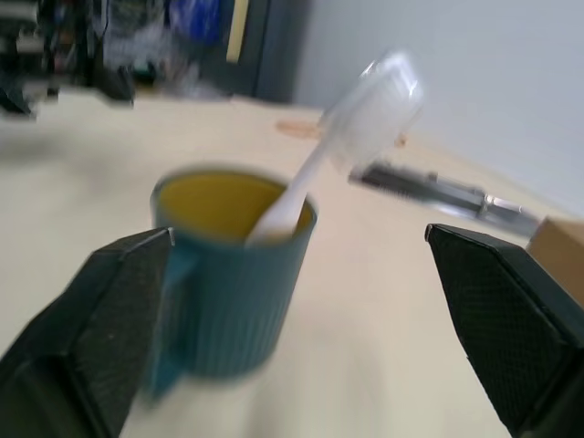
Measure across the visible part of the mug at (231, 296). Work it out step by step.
Real span ≈ 10.5 cm
Opposite edges: (229, 377), (235, 170)
Span in the image = sqrt((235 - 229)^2 + (377 - 170)^2) = 207 px
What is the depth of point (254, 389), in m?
0.176
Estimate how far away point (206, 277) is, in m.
0.142
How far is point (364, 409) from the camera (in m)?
0.179
